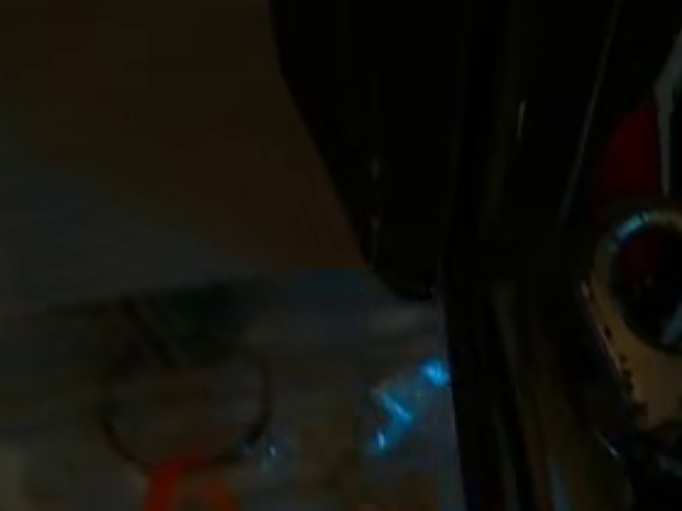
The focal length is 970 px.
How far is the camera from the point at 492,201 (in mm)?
85

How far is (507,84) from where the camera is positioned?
0.262 feet

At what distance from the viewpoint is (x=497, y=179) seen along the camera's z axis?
0.084 metres

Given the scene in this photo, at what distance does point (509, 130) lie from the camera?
0.081 m
